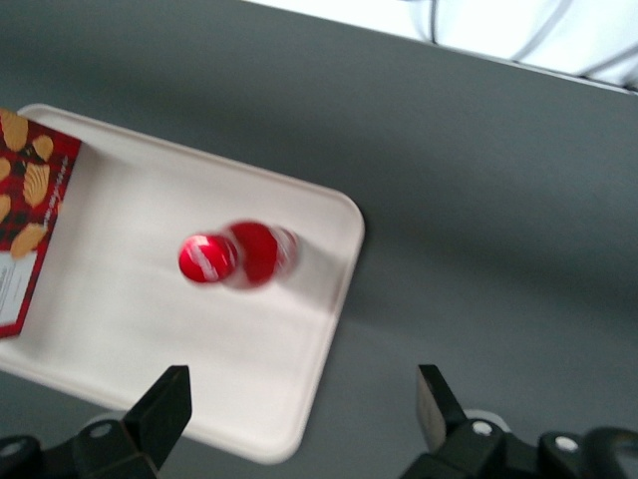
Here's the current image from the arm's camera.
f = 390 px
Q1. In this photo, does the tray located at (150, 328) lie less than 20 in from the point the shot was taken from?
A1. yes

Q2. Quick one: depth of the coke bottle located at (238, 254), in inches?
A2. 8.9 in

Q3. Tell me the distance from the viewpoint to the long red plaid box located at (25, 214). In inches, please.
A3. 13.8 in

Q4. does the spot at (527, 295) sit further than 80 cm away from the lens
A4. no

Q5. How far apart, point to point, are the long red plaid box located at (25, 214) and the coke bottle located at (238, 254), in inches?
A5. 10.2 in

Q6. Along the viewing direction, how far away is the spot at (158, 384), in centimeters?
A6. 12.4 cm

